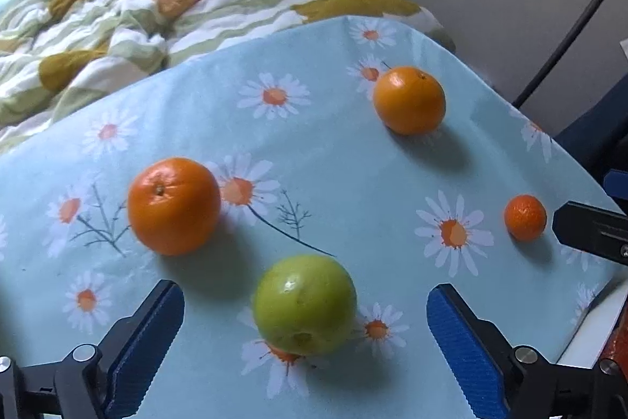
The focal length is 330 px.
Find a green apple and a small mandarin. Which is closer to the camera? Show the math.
Green apple: pixel (305, 304), depth ~ 14.2 cm
Small mandarin: pixel (525, 217), depth ~ 20.3 cm
Depths: 14.2 < 20.3
Closer: green apple
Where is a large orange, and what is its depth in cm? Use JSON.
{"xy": [173, 206], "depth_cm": 16.6}
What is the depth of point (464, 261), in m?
0.210
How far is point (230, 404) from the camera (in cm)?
15.4
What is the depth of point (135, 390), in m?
0.068
